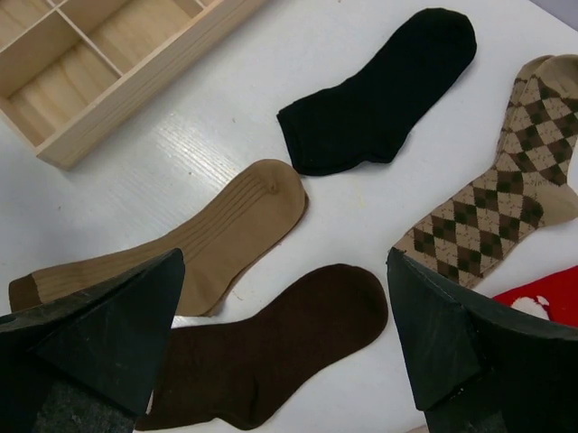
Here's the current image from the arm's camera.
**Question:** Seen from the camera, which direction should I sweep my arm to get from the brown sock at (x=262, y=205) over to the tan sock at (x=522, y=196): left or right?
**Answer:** right

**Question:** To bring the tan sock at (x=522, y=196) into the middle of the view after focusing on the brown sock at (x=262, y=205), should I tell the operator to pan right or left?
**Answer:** right

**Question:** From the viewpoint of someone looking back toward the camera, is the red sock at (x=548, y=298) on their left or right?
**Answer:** left

